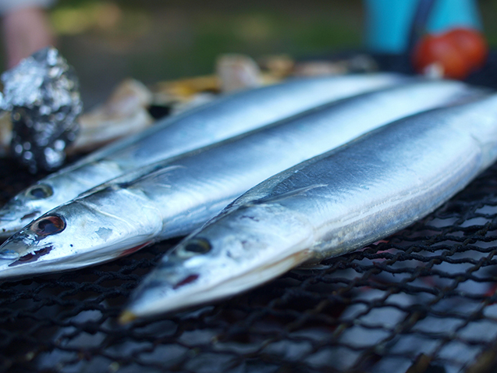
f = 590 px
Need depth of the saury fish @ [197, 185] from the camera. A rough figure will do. roughly 220 millimeters
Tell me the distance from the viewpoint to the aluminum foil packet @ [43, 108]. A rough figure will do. roughly 279 millimeters
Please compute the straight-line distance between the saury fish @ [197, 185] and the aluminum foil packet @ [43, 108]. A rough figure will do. roughly 106 millimeters
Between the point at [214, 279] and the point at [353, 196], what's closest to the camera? the point at [214, 279]
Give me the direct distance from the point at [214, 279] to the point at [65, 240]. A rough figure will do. roughly 60 millimeters
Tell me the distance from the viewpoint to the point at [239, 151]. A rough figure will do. roughly 240 millimeters
